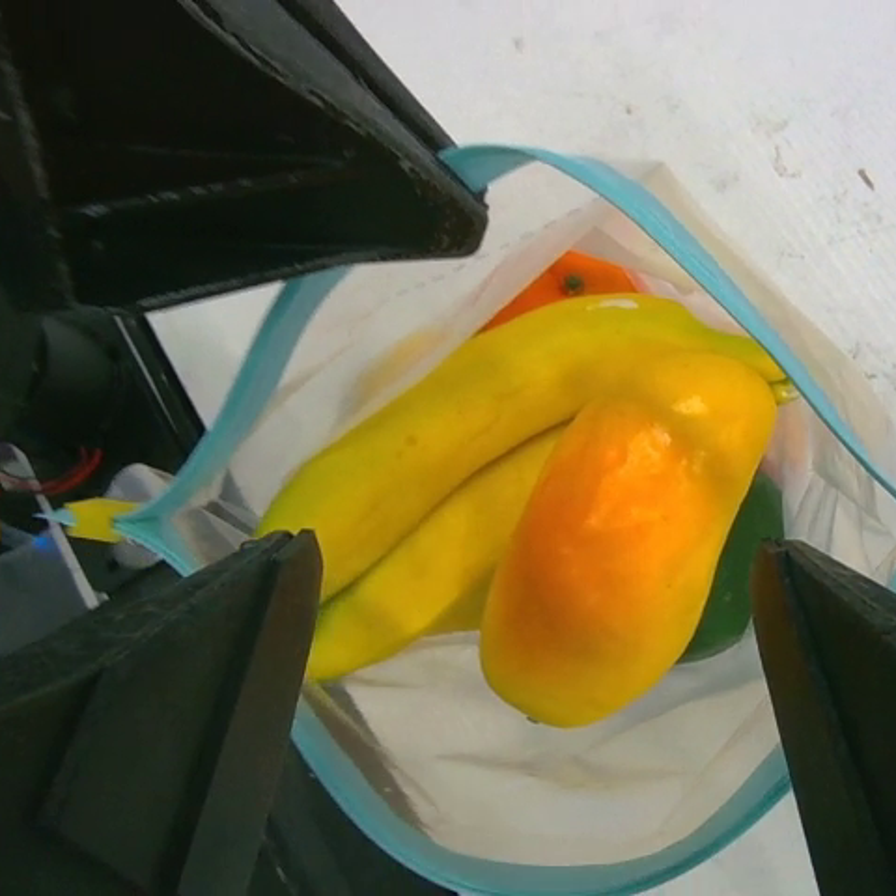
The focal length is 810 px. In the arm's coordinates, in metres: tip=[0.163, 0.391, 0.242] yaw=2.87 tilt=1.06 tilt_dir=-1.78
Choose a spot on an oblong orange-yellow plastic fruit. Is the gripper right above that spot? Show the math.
Oblong orange-yellow plastic fruit: pixel (602, 587)
Where the gripper would land: (561, 561)
Error right in the picture ~ 0.010 m
Error up in the picture ~ -0.007 m
Picture right, in the arm's axes = (cos(yaw), sin(yaw)) = (cos(2.87), sin(2.87)) = (-0.963, 0.268)
Picture up, in the arm's axes = (-sin(yaw), cos(yaw)) = (-0.268, -0.963)
Move = error right * picture right + error up * picture up = 0.010 * (-0.963, 0.268) + (-0.007) * (-0.268, -0.963) = (-0.008, 0.009) m
New position = tip + move = (0.163, 0.391) + (-0.008, 0.009) = (0.155, 0.400) m
Length of the move = sqrt((-0.008)**2 + 0.009**2) = 0.012 m
Lined up (within 0.02 m)? 0.012 < 0.02, so yes
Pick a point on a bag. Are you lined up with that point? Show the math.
Bag: pixel (518, 807)
Where the gripper would land: (561, 561)
Error right in the picture ~ -0.033 m
Error up in the picture ~ -0.101 m
Picture right, in the arm's axes = (cos(yaw), sin(yaw)) = (cos(2.87), sin(2.87)) = (-0.963, 0.268)
Picture up, in the arm's axes = (-sin(yaw), cos(yaw)) = (-0.268, -0.963)
Move = error right * picture right + error up * picture up = -0.033 * (-0.963, 0.268) + (-0.101) * (-0.268, -0.963) = (0.059, 0.088) m
New position = tip + move = (0.163, 0.391) + (0.059, 0.088) = (0.222, 0.479) m
Length of the move = sqrt(0.059**2 + 0.088**2) = 0.106 m
Lined up (within 0.02 m)? 0.106 >= 0.02, so no
